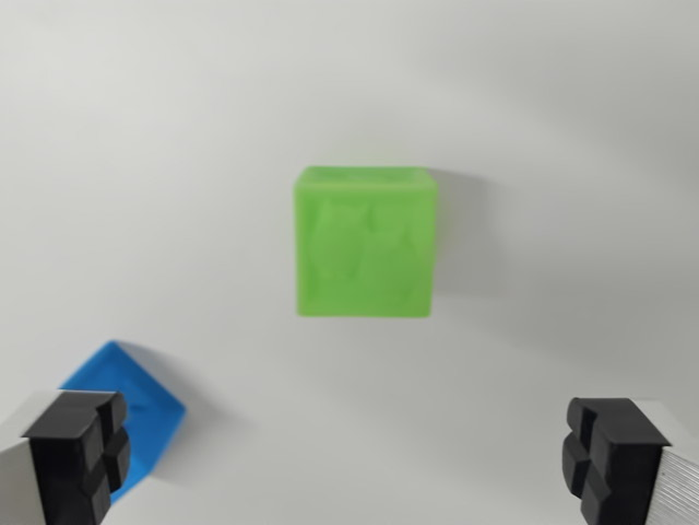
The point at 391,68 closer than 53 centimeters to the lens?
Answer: Yes
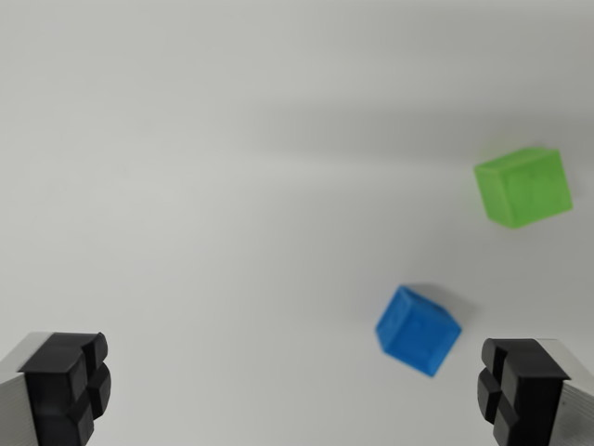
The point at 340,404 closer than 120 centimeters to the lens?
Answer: Yes
